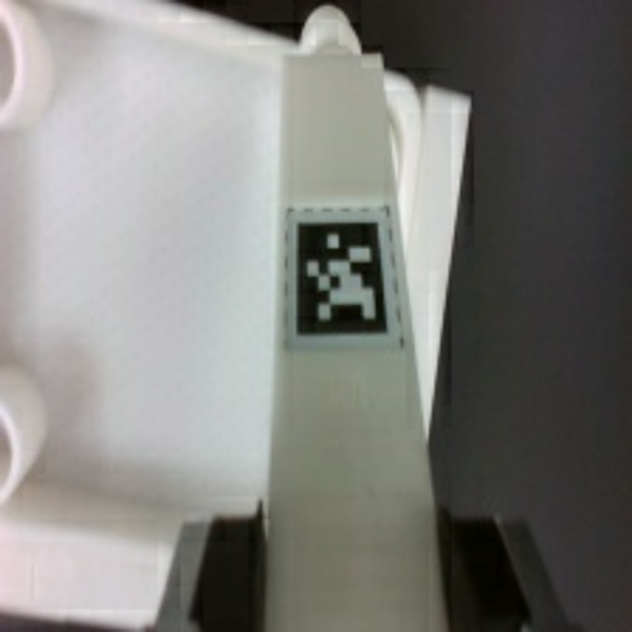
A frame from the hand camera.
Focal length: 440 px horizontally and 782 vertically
At what distance from the camera does the spot at pixel (184, 136) appear (centimeters)? Say it as you would aloud.
twenty-two centimetres

More than 40 centimetres between the camera and the spot at pixel (523, 351)? Yes or no?
no

Distance of the spot at pixel (77, 311) from the lens (centimeters)? Say it as you would aloud.
twenty-three centimetres

Tell me the distance between the spot at pixel (469, 331) and the spot at pixel (184, 136). I need it in centimeters. Say it as you would aloud.
sixteen centimetres

